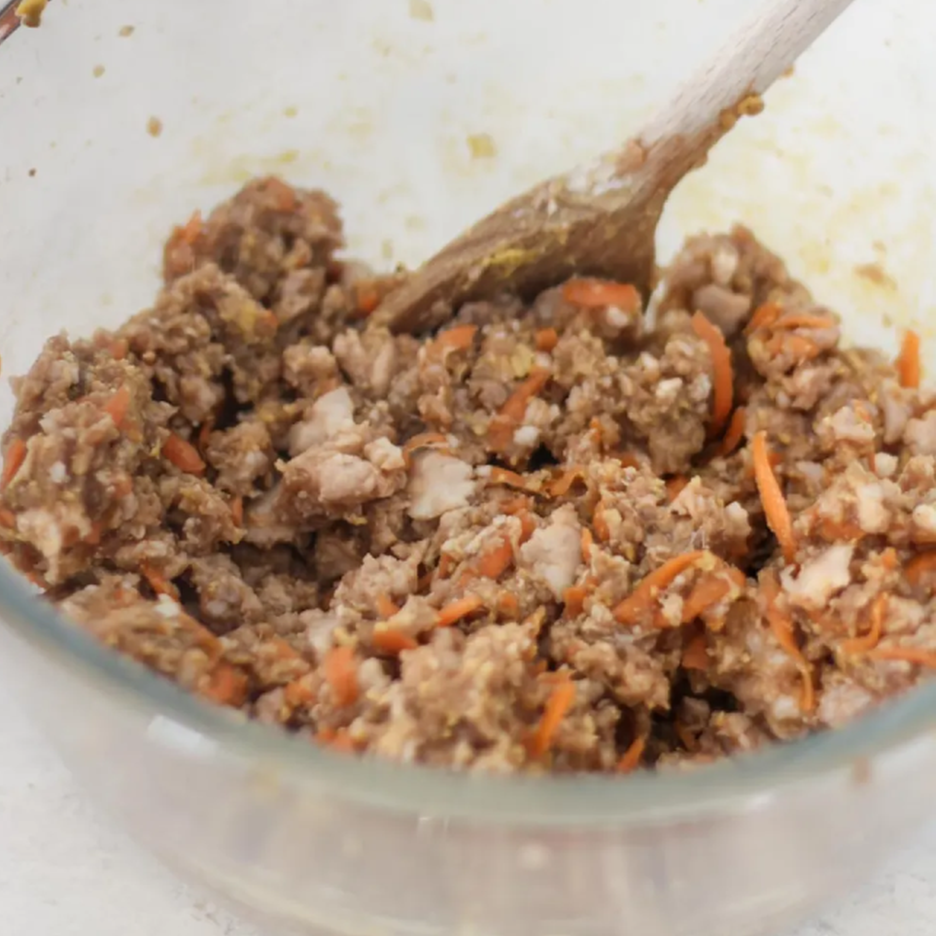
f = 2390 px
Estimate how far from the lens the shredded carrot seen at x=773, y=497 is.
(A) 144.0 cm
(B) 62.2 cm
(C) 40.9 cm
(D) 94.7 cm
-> C
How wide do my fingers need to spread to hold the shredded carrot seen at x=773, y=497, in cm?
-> 0.4 cm
